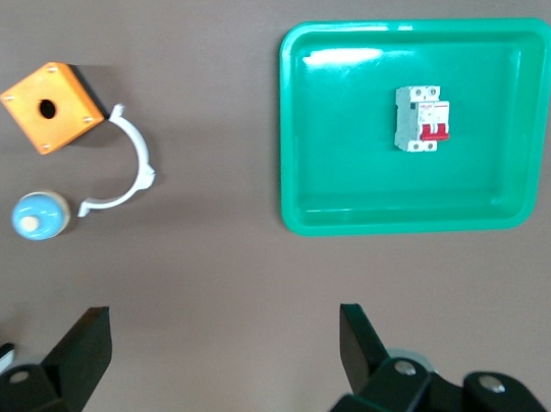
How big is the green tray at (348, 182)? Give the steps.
Actual span ≈ 33.1 cm
Edges: (280, 129), (544, 124)
Apparent span = √((544 - 280)² + (129 - 124)²) = 264 px
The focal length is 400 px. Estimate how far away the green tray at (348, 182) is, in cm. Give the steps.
Depth = focal length · actual span / apparent span = 400 · 33.1 / 264 = 50.2 cm
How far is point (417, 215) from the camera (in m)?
0.522
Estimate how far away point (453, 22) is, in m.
0.462
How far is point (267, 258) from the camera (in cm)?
54.4
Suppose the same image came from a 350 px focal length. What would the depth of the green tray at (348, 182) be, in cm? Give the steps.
Depth = focal length · actual span / apparent span = 350 · 33.1 / 264 = 43.9 cm
